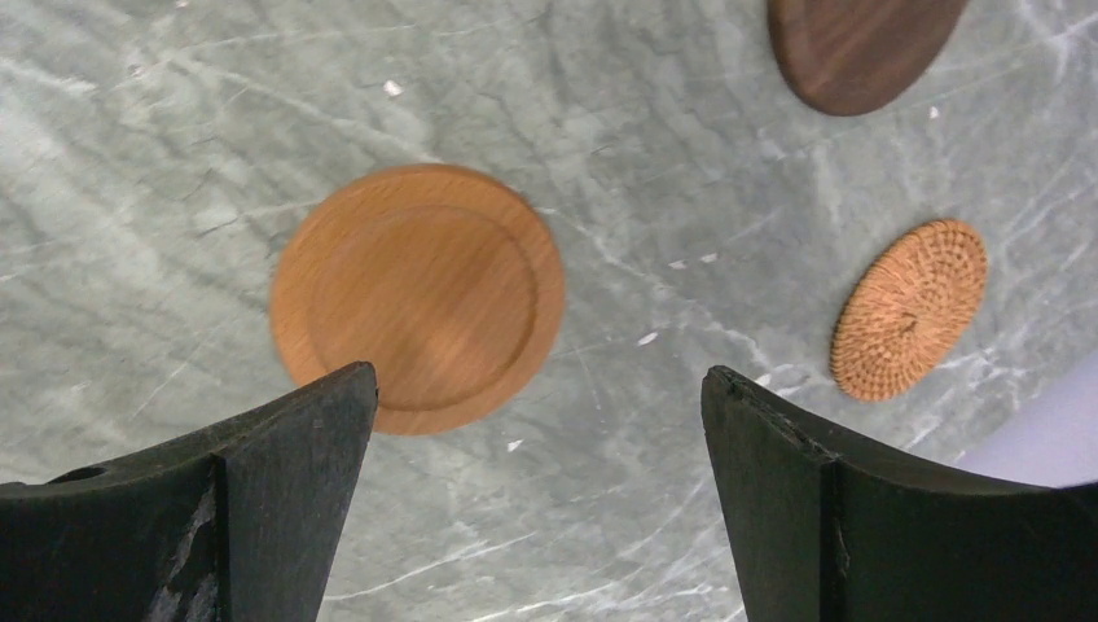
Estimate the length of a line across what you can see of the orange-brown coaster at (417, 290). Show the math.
True span ≈ 9.1 cm
Edges: (303, 224), (539, 367)
Apparent span = √((539 - 303)² + (367 - 224)²) = 276 px
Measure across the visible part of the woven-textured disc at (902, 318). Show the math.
True span ≈ 9.7 cm
Edges: (848, 391), (970, 228)
Apparent span = √((970 - 848)² + (391 - 228)²) = 204 px
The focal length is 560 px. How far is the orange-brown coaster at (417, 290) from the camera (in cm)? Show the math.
Distance = focal length × true span / apparent span = 560 × 9.1 / 276 = 18.5 cm
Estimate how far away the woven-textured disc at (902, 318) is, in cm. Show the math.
Distance = focal length × true span / apparent span = 560 × 9.7 / 204 = 26.6 cm
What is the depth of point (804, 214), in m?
0.228
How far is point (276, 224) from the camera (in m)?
0.152
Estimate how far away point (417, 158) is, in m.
0.159
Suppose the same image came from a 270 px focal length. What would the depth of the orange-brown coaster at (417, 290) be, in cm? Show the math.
Distance = focal length × true span / apparent span = 270 × 9.1 / 276 = 8.9 cm
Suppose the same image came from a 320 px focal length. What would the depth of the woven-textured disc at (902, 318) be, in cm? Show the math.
Distance = focal length × true span / apparent span = 320 × 9.7 / 204 = 15.2 cm
